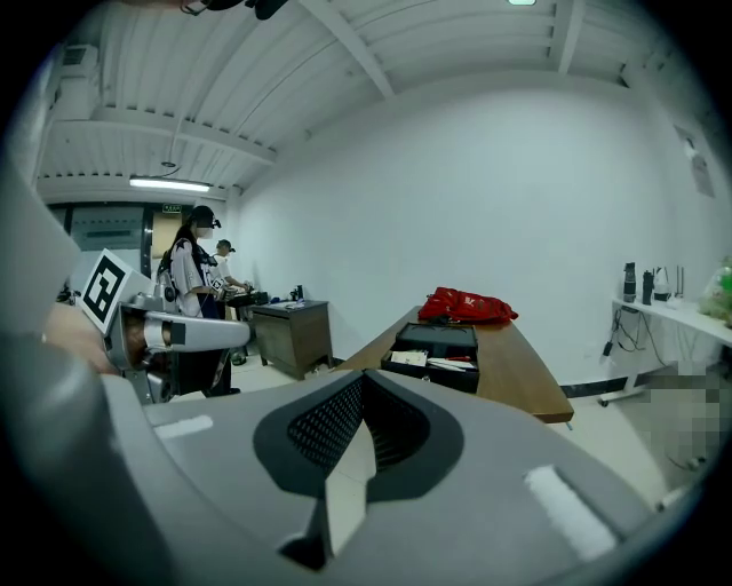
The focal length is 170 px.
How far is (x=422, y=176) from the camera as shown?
3.682 feet

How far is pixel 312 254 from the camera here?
176.4 cm

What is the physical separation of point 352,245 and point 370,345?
3.457 feet

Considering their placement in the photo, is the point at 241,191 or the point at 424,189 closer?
the point at 424,189

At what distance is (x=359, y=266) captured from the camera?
58.51 inches

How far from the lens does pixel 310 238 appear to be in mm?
1755

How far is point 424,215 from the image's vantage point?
1161mm

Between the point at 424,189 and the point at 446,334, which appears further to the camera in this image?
the point at 424,189

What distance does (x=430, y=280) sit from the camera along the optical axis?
1.20m

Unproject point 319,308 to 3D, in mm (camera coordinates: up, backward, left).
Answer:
(-187, -1643, 459)

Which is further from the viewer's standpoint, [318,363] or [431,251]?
[318,363]

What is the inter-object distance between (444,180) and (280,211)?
1923 mm

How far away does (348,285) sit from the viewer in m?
1.57

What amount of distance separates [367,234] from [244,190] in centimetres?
292.1

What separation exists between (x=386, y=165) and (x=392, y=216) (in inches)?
18.24

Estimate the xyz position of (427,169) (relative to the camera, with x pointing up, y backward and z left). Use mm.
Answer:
(886, -1097, -447)

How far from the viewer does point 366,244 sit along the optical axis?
1.43 metres

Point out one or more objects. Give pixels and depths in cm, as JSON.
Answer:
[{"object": "open drawer", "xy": [432, 364], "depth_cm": 40.1}]
